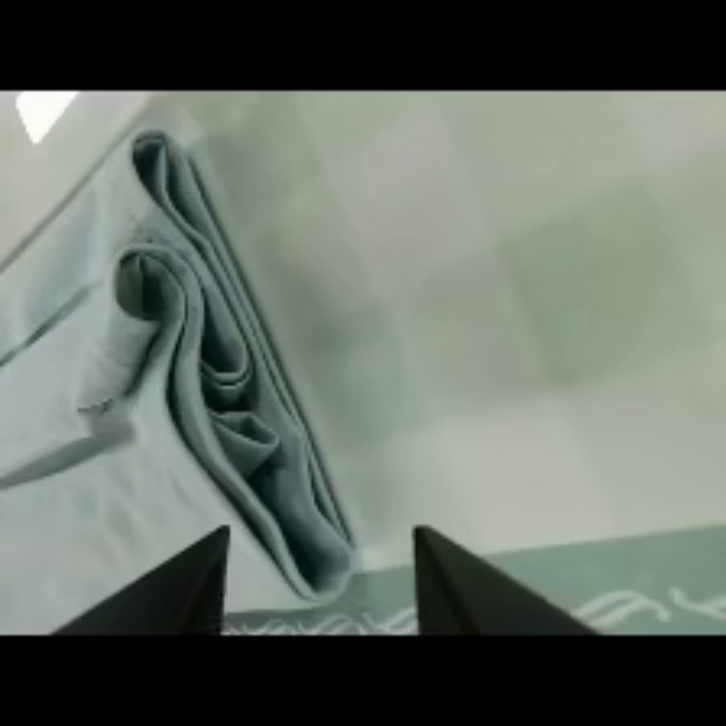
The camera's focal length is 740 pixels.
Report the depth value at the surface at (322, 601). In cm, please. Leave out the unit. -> 27
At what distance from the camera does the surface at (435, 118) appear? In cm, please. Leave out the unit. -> 20
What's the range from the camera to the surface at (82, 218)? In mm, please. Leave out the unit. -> 292
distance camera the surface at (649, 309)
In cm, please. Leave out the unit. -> 18
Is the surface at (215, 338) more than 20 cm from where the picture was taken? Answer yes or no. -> Yes
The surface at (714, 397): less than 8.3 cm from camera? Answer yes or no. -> No
